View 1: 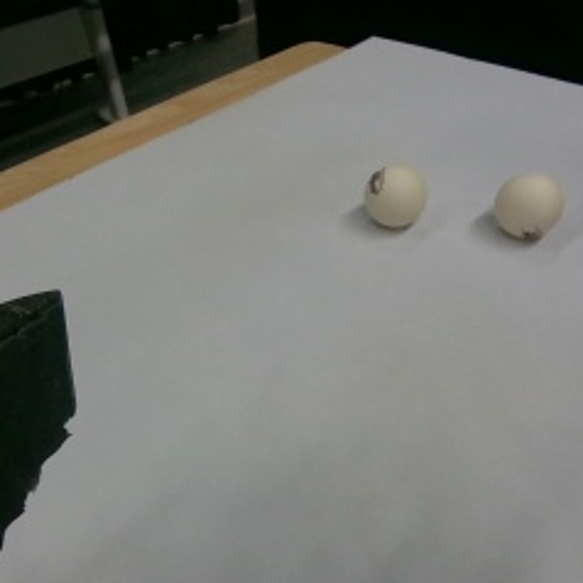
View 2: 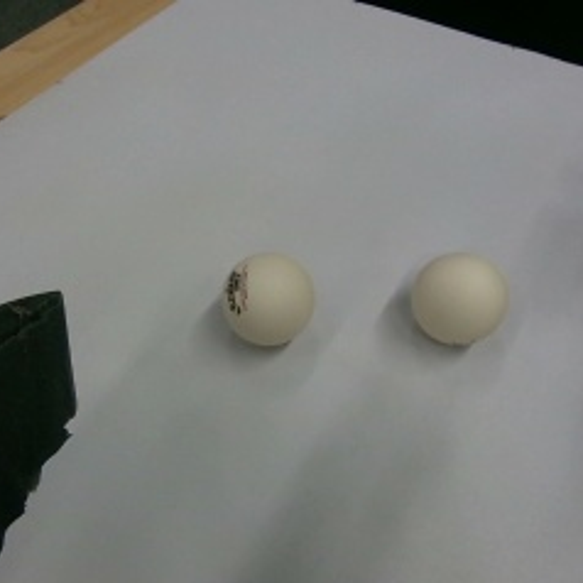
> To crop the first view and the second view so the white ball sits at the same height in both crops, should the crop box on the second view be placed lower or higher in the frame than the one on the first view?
lower
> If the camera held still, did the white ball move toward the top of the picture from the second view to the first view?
yes
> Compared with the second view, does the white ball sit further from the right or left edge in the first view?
left
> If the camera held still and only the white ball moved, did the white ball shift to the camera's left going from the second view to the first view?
no
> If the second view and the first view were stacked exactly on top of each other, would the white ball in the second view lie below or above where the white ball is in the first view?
below
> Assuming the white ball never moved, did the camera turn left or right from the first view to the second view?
right
